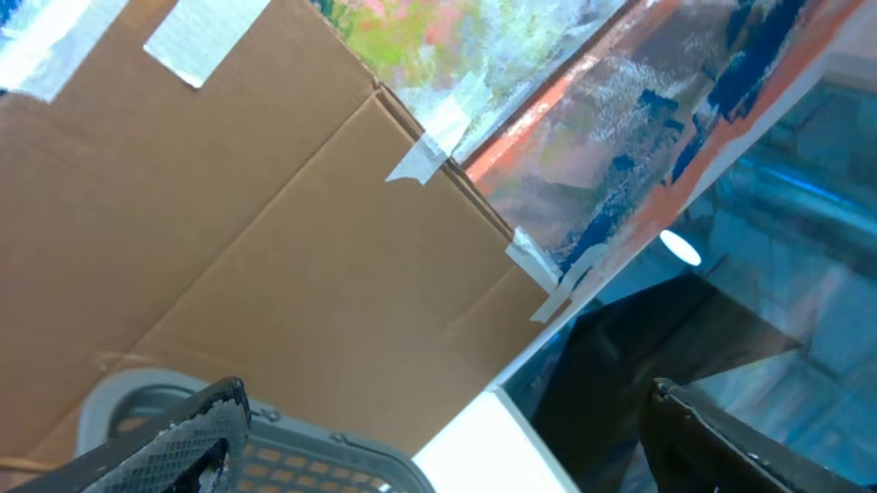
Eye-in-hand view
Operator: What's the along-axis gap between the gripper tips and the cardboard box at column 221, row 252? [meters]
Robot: 0.354m
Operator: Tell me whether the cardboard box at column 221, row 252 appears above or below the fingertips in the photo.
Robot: above
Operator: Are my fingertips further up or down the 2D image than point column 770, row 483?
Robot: up
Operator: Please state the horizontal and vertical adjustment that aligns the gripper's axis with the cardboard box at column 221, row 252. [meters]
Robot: 0.237m left and 0.143m down
